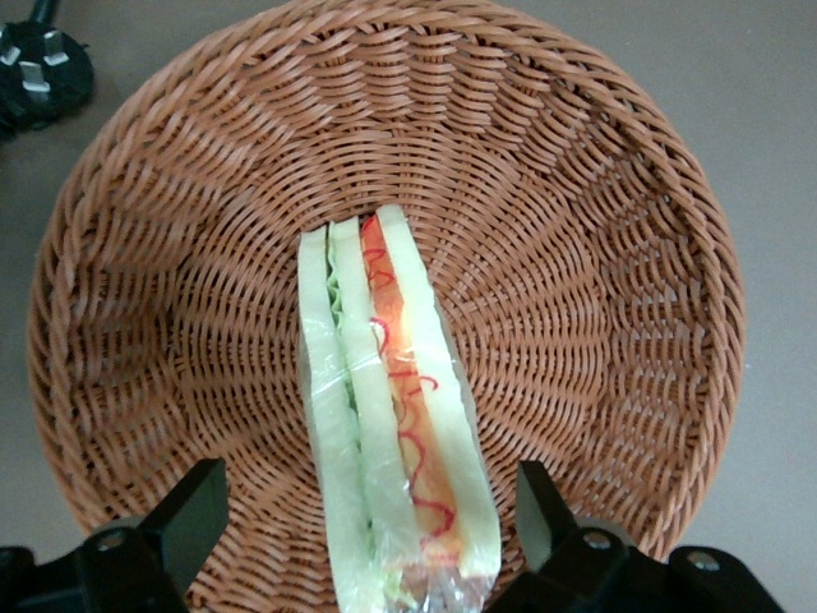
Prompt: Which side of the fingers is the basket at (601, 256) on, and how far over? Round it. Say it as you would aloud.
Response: eleven centimetres right

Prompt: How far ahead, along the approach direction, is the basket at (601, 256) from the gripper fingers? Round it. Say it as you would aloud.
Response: nine centimetres

